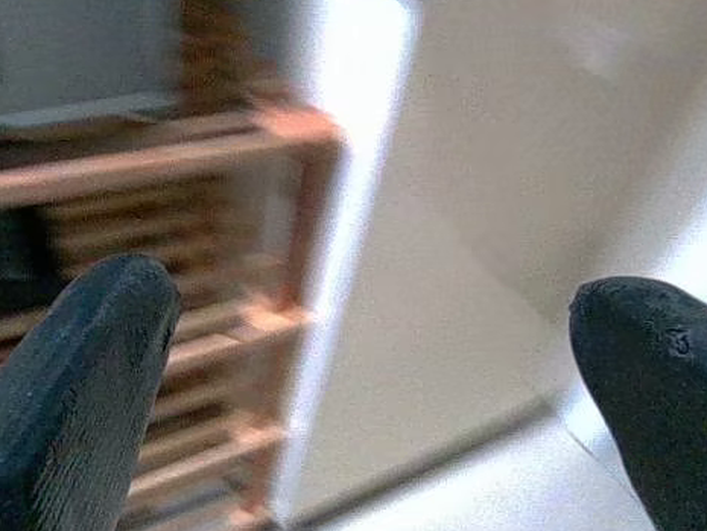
Is the spot at (x=344, y=263) further back in the scene than the spot at (x=3, y=504)? -> Yes.
Depth comparison between the spot at (x=291, y=280) and the spot at (x=455, y=472): which is farther? -> The spot at (x=455, y=472).
What distance is the spot at (x=254, y=340) from the camera at? -> 0.532 m.
